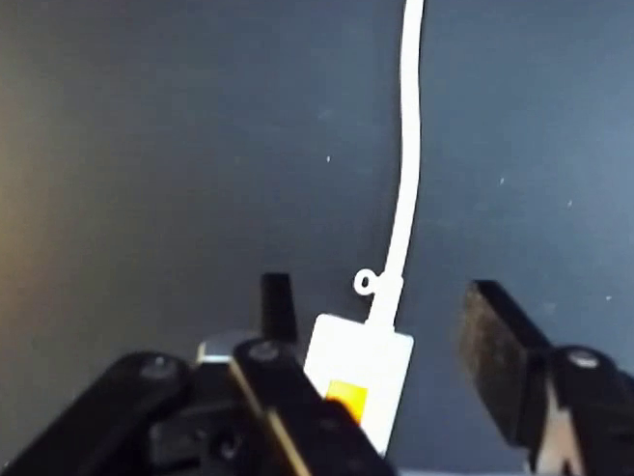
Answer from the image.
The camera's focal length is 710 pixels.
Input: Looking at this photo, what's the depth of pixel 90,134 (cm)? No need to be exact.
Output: About 46 cm.
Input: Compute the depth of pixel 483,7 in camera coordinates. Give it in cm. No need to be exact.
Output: About 42 cm.
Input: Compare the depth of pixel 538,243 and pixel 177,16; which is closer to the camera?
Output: Pixel 538,243.
